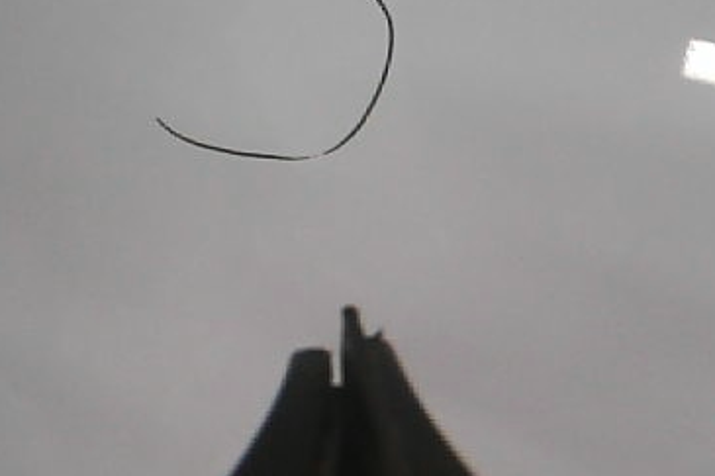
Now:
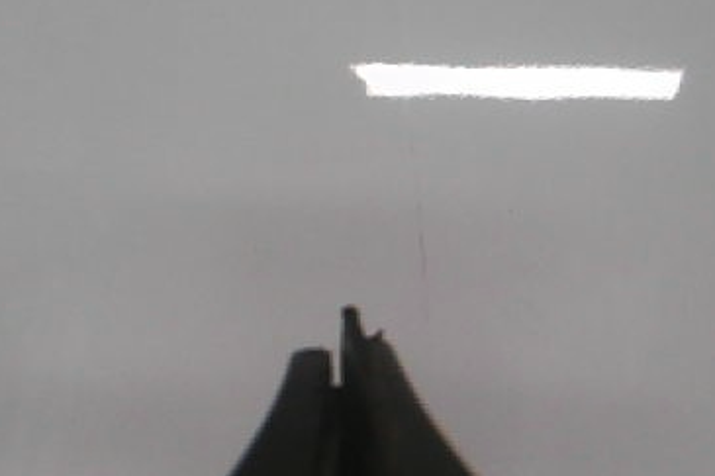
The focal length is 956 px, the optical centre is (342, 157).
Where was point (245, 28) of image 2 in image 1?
[699, 278]
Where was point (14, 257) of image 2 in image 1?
hidden
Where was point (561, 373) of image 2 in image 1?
out of view
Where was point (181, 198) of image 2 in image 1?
[592, 419]
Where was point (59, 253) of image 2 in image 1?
[466, 426]
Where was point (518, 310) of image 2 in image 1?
out of view
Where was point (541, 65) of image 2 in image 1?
out of view
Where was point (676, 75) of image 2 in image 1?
out of view
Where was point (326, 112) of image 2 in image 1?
out of view
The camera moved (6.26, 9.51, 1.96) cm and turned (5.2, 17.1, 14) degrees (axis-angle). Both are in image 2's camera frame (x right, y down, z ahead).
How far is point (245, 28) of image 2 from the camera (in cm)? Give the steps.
Match in image 1: (699, 278)
Lens distortion: small
Without the rotation = (699, 278) rotated by (-5.2, -17.1, -14) degrees = (431, 304)
Parallax in y = 304 - 28 = 276 px
Pixels from centre = 304 - 157 = 147 px
Depth = (focal length * move down - pixels from centre * move ahead) / parallax = (956 * 9.51 - 147 * 1.96) / 276 = (9091.56 - 288.12) / 276 = 8803.44 / 276 = 31.9 cm
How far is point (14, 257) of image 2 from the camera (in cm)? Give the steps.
Match in image 1: hidden, so can't triangulate
Depth ~ 32.1 cm
